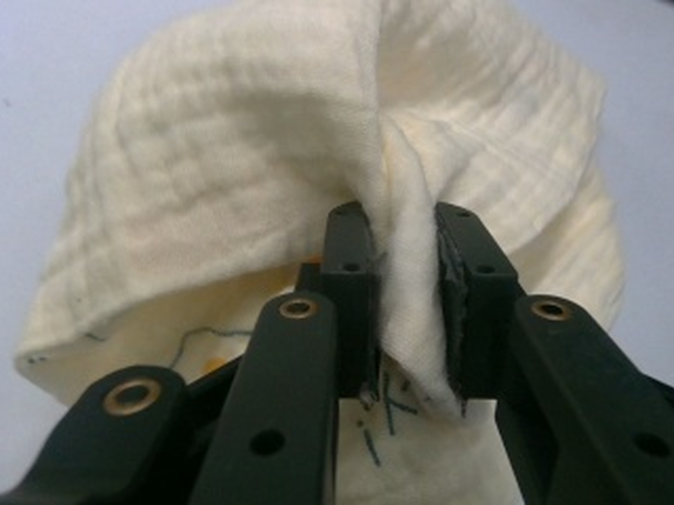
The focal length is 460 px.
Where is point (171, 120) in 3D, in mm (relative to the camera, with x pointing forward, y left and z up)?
(112, 40, 32)

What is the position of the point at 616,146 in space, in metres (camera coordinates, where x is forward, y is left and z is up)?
(0.197, -0.126, 0.048)

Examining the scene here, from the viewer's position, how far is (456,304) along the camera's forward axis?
8.4 centimetres

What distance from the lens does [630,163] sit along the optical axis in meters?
0.192

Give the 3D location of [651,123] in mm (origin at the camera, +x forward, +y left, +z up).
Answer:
(210, -153, 63)

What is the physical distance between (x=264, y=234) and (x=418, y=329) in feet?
0.144

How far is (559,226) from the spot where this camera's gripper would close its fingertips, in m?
0.076

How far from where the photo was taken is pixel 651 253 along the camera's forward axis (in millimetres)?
164

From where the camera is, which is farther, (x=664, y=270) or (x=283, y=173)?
(x=664, y=270)

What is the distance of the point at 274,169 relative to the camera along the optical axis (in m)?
0.111

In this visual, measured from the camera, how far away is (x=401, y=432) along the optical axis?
95 mm

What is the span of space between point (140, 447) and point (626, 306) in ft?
0.514

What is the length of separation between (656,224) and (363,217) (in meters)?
0.141

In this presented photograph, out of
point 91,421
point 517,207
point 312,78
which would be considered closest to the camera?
point 91,421

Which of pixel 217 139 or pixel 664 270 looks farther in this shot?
pixel 664 270

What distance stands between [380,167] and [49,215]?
0.130 metres

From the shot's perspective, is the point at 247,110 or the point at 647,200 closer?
the point at 247,110

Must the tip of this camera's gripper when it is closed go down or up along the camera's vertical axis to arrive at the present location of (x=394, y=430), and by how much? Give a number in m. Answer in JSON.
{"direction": "down", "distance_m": 0.031}

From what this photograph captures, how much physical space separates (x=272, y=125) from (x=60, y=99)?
146 millimetres

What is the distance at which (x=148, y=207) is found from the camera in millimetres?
110

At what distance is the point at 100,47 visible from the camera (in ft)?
0.746

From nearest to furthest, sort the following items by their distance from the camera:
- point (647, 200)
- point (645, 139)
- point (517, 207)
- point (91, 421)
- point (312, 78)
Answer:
point (91, 421), point (312, 78), point (517, 207), point (647, 200), point (645, 139)

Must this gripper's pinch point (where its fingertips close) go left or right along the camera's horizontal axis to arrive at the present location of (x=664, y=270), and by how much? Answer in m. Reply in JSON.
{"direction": "right", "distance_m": 0.103}

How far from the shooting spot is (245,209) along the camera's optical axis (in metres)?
0.110

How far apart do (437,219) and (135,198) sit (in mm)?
71

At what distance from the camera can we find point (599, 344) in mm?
62

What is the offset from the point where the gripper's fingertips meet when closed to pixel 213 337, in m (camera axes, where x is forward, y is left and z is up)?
(0.016, 0.052, -0.017)
